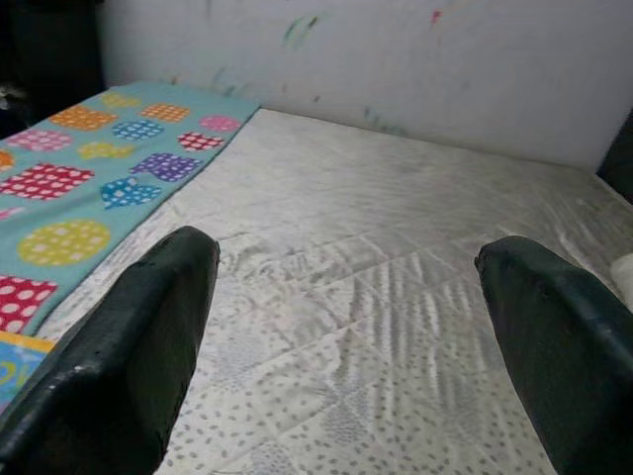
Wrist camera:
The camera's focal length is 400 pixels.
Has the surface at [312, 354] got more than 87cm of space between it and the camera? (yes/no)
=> no
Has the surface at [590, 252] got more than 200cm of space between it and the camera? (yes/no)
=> no
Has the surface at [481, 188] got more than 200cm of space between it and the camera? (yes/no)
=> no
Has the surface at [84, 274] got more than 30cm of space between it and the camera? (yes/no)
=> yes
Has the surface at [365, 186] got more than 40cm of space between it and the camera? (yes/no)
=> yes
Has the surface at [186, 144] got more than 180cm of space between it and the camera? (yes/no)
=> no
